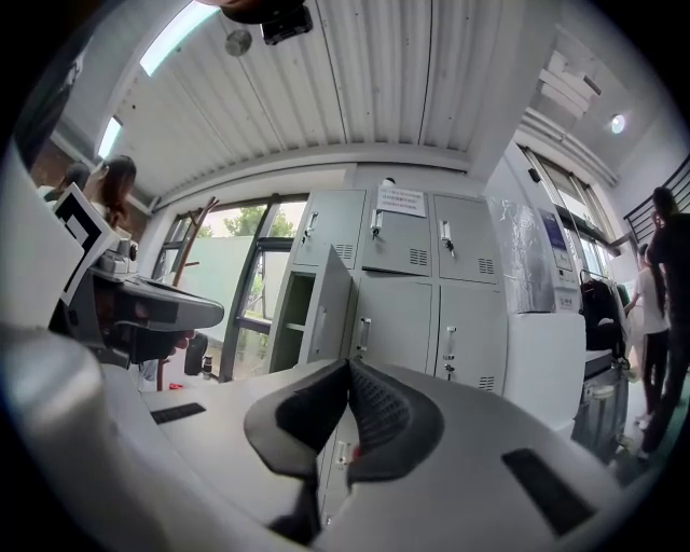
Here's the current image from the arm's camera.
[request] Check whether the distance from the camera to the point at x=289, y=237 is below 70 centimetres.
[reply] No.
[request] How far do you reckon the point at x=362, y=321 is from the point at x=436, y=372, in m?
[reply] 0.307 metres.
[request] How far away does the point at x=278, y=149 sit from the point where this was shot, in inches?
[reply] 61.7 inches.
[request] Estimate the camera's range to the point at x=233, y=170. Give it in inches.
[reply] 66.2 inches.
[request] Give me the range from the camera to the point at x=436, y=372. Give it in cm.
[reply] 46.3 centimetres.
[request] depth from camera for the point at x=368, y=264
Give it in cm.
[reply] 59.9 centimetres.
